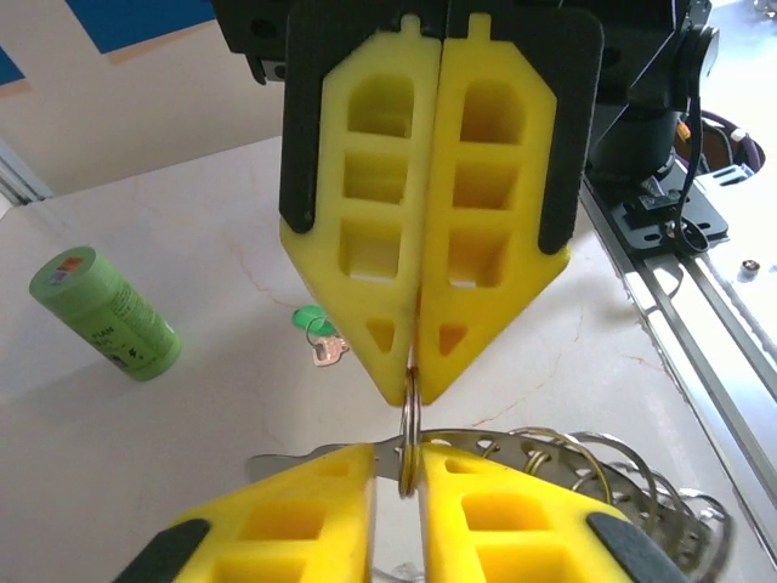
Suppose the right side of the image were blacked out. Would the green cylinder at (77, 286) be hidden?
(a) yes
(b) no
b
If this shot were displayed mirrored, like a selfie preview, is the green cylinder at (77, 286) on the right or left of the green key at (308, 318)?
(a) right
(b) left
a
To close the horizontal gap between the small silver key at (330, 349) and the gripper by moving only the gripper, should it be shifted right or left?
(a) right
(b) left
b
